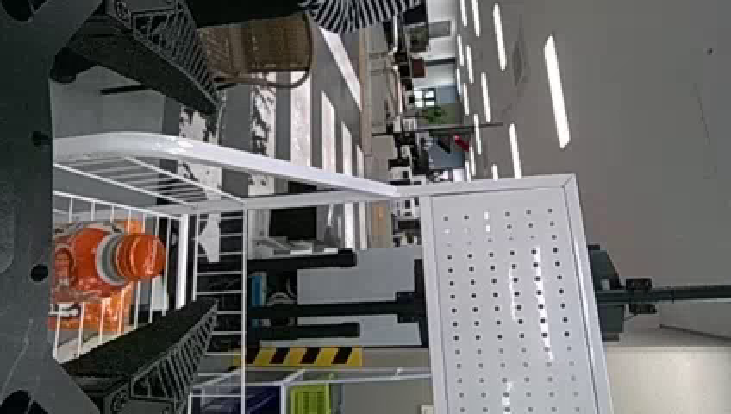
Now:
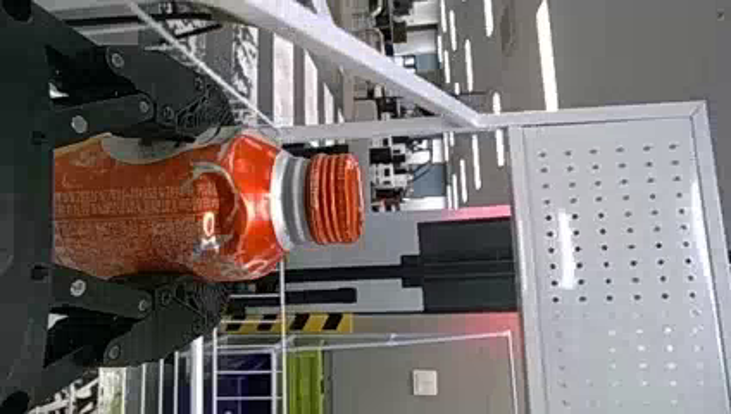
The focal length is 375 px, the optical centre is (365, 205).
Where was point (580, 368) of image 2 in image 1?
[476, 395]
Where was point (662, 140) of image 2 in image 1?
[541, 206]
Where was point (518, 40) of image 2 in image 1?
[529, 73]
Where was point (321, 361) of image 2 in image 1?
[329, 395]
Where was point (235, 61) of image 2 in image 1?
[253, 108]
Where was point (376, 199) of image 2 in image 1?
[398, 230]
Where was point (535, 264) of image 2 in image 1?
[439, 308]
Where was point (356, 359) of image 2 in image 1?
[365, 393]
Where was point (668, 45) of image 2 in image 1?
[667, 79]
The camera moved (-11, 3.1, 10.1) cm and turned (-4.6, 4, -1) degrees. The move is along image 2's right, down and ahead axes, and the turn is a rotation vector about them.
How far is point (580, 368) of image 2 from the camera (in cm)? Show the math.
In image 1: (476, 395)
Lens distortion: small
Without the rotation = (476, 395) rotated by (4.6, -4, 1) degrees = (442, 357)
Parallax in x = 442 - 580 = -138 px
Pixels from centre = 442 - 365 = 77 px
Depth = (focal length × move right - pixels from centre × move ahead) / parallax = (375 × (-11) - 77 × 10.1) / (-138) = (-4125 - 777.7) / (-138) = -4902.7 / (-138) = 35.5 cm
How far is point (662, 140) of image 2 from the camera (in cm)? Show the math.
In image 1: (541, 206)
Lens distortion: small
Without the rotation = (541, 206) rotated by (4.6, -4, 1) degrees = (511, 179)
Parallax in x = 511 - 662 = -151 px
Pixels from centre = 511 - 365 = 146 px
Depth = (focal length × move right - pixels from centre × move ahead) / parallax = (375 × (-11) - 146 × 10.1) / (-151) = (-4125 - 1474.6) / (-151) = -5599.6 / (-151) = 37.1 cm
